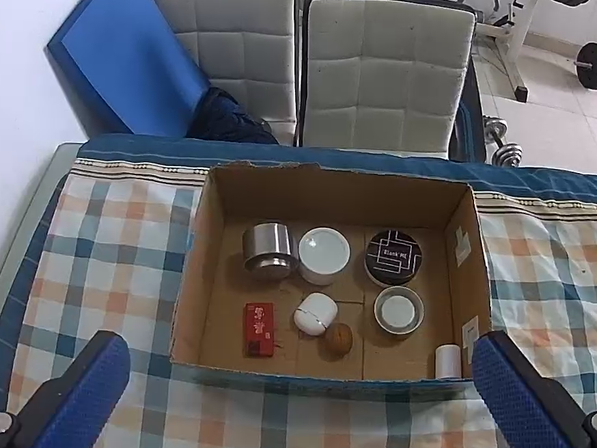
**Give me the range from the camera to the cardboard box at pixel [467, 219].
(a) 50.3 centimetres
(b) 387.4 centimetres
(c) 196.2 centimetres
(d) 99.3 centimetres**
a

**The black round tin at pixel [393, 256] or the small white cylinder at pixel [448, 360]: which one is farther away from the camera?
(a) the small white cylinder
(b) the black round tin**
b

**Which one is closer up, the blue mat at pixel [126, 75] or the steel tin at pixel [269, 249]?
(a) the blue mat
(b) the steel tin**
b

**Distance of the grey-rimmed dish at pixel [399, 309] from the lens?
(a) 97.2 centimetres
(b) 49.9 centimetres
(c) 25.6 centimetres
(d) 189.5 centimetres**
b

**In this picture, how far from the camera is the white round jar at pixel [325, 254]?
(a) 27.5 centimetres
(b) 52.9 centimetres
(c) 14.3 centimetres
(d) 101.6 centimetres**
b

